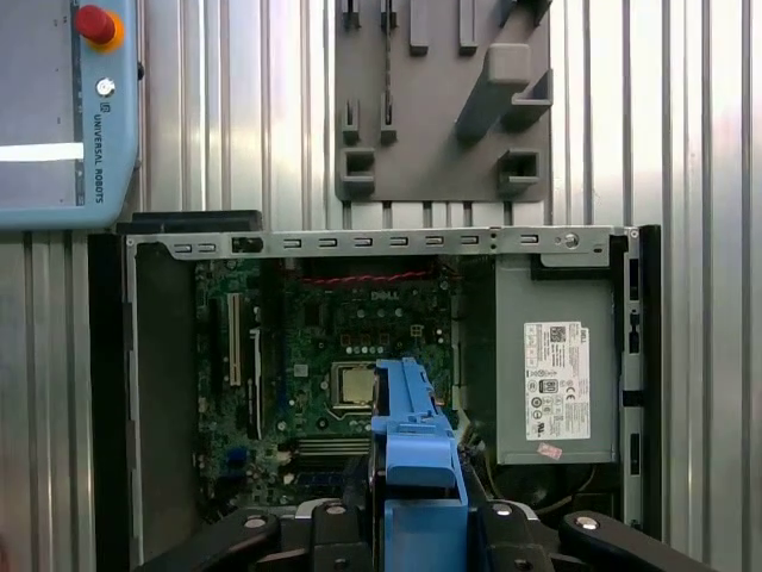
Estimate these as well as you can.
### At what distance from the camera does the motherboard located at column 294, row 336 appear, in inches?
~17.7 in

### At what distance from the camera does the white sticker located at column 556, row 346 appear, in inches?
~12.1 in

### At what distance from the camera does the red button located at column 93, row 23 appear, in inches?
~15.6 in

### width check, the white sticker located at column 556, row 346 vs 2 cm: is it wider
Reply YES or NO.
YES

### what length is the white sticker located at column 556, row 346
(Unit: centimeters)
~7.7 cm

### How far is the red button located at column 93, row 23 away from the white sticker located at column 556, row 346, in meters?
~0.455 m

